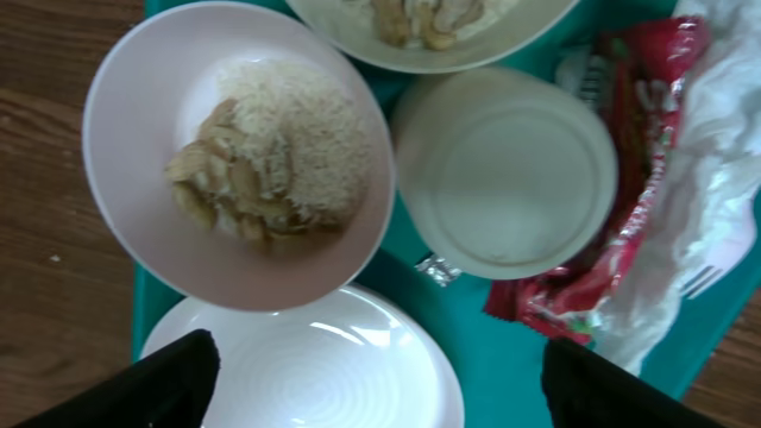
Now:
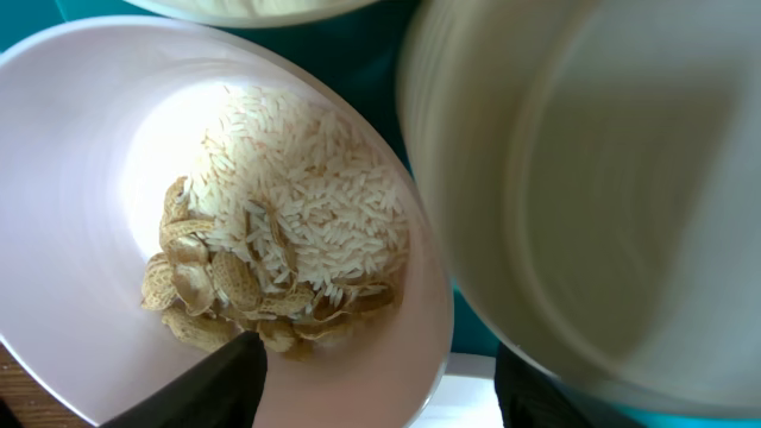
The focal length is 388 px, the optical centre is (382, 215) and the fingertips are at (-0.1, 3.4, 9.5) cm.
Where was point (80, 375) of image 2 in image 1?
[115, 196]
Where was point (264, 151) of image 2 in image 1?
[300, 109]
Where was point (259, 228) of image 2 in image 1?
[278, 154]
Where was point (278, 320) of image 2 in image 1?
[259, 218]
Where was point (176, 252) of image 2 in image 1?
[212, 146]
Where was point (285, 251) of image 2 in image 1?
[289, 174]
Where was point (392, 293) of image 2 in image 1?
[339, 227]
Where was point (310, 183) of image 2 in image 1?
[321, 140]
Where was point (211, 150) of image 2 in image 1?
[263, 92]
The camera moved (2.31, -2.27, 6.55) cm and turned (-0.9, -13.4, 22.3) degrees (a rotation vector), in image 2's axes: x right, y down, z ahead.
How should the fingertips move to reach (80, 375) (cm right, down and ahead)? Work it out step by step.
In image 1: (115, 196)
Lens distortion: small
Without the rotation = (115, 196) rotated by (0.9, 13.4, -22.3) degrees = (240, 267)
Shift in x = 240 - 80 = 160 px
Pixels from centre = 240 - 382 = -142 px
Depth = (focal length · move right - pixels from centre · move ahead) / shift = (388 · 2.31 - (-142) · 6.55) / 160 = (896.28 - (-930.1)) / 160 = 1826.38 / 160 = 11.4 cm
Right of the camera ≈ -9.0 cm
Down from the camera ≈ 4.8 cm
From the fingertips = (right, down, depth) - fingertips = (-9.0, 4.8, 11.4) - (-0.1, 3.4, 9.5) = (-8.9, 1.4, 1.9) cm
Is that point where the fingertips would close? no
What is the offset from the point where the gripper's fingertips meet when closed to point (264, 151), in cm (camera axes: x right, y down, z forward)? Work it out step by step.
In image 1: (300, 109)
Lens distortion: small
Without the rotation = (300, 109) rotated by (0.9, 13.4, -22.3) degrees = (356, 127)
Shift in x = 356 - 264 = 92 px
Pixels from centre = 356 - 382 = -26 px
Depth = (focal length · move right - pixels from centre · move ahead) / shift = (388 · 2.31 - (-26) · 6.55) / 92 = (896.28 - (-170.3)) / 92 = 1066.58 / 92 = 11.6 cm
Right of the camera = (x - centre x) · depth / focal length = (264 - 382) · 11.6 / 388 = -3.5 cm
Down from the camera = (y - centre y) · depth / focal length = (151 - 215) · 11.6 / 388 = -1.9 cm
From the fingertips = (right, down, depth) - fingertips = (-3.5, -1.9, 11.6) - (-0.1, 3.4, 9.5) = (-3.4, -5.3, 2.1) cm
Is that point where the fingertips would close? no
